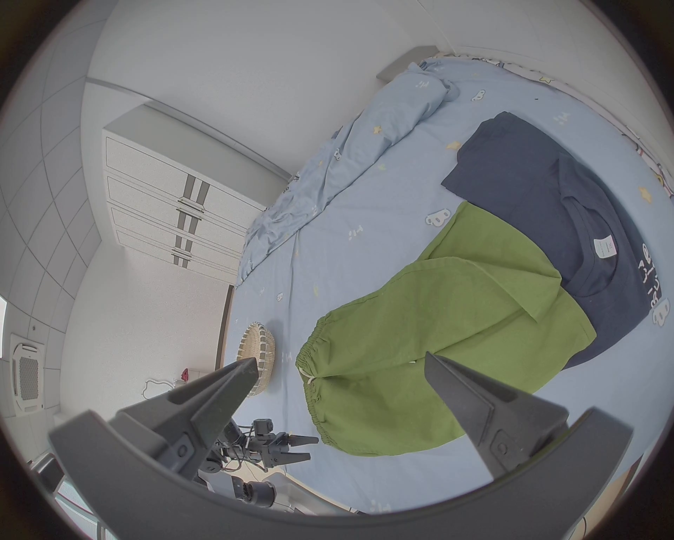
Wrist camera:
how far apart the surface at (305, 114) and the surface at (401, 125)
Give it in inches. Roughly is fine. 44 inches
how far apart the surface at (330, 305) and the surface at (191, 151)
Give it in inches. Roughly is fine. 60 inches
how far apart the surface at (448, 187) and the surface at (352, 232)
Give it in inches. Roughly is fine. 11 inches
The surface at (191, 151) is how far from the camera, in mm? 976 millimetres
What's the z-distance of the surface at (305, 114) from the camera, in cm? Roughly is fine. 115 centimetres
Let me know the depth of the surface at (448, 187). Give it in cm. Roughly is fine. 32 centimetres
